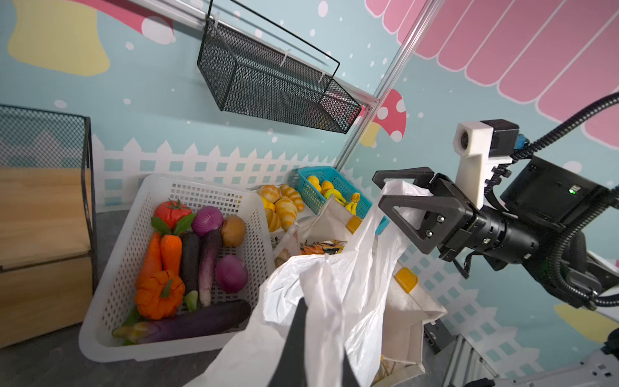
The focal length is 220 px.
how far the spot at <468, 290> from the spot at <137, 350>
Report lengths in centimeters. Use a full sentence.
The straight-line distance between the spot at <468, 290> and the spot at <137, 350> is 85.8 cm.
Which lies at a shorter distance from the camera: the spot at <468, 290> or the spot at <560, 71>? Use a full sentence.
Comparing the spot at <468, 290> and the spot at <560, 71>, the smaller distance from the camera belongs to the spot at <560, 71>.
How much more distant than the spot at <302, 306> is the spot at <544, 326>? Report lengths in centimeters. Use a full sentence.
Compared with the spot at <302, 306>, the spot at <544, 326> is farther from the lens by 50.5 cm.
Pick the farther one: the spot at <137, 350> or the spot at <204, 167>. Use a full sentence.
Comparing how far the spot at <137, 350> and the spot at <204, 167> are from the camera, the farther is the spot at <204, 167>.
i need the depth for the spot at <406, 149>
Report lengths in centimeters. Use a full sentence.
The camera sees the spot at <406, 149> at a depth of 83.1 cm.
